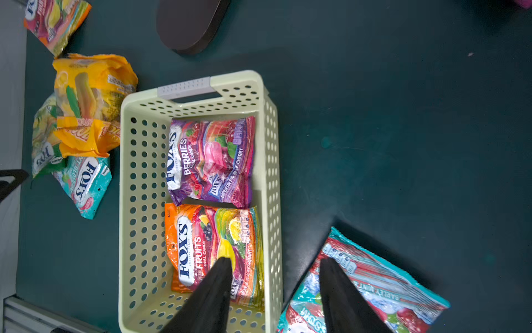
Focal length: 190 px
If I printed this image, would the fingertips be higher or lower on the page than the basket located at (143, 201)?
In the image, the fingertips appear lower than the basket located at (143, 201).
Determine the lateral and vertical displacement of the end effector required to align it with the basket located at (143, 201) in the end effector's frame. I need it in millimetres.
It's 191 mm to the left and 83 mm down in the gripper's frame.
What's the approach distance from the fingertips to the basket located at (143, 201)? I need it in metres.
Estimated 0.157 m.
